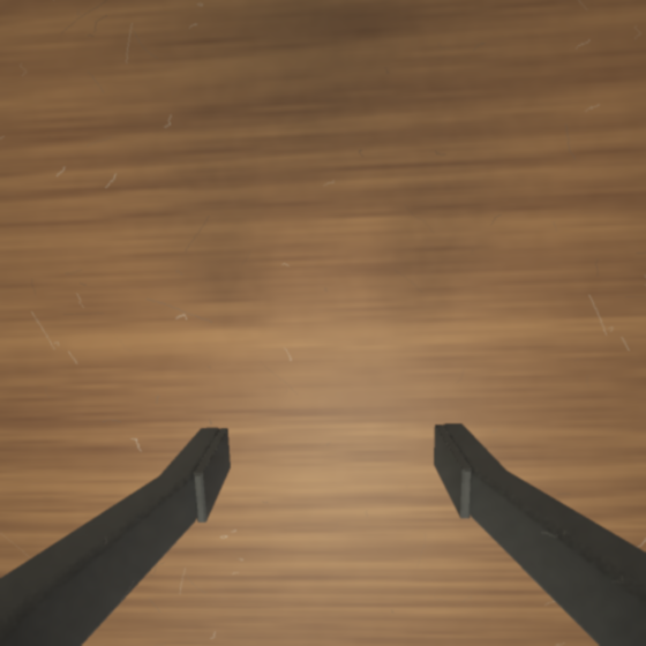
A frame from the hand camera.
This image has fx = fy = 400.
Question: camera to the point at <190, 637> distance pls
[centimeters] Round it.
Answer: 21 cm.

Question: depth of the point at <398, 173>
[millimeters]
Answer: Depth: 169 mm.

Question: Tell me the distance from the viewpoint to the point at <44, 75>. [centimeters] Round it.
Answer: Its depth is about 17 cm.

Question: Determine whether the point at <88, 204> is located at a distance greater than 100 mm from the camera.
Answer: yes

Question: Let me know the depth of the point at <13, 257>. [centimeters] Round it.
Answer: Depth: 18 cm.

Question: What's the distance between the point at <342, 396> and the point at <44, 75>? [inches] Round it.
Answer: Looks like 7 in.

